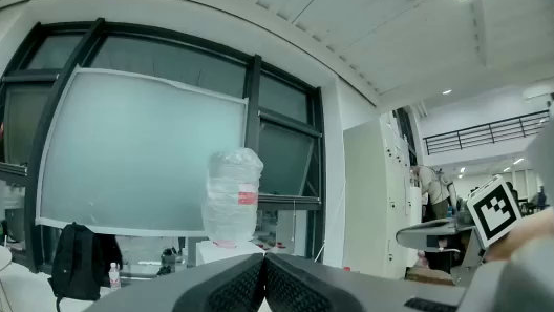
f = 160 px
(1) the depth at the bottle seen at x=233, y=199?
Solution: 66.4 centimeters
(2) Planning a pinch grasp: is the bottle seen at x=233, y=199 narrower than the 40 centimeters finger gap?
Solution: yes
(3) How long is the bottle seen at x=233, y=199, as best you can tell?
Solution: 43.4 centimeters
